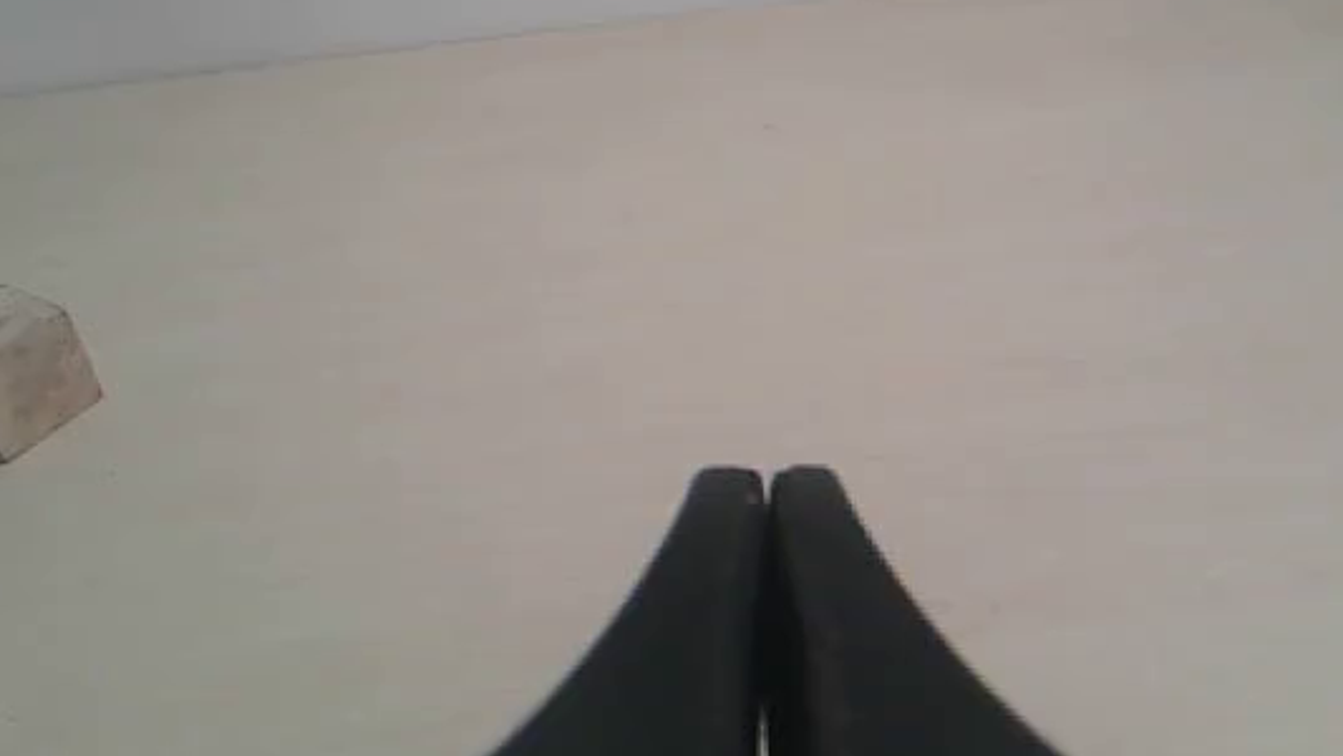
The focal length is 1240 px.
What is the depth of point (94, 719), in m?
0.323
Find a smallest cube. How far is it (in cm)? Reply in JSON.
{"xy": [26, 376], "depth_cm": 41.6}
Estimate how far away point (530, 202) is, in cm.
53.5
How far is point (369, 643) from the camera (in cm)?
34.1
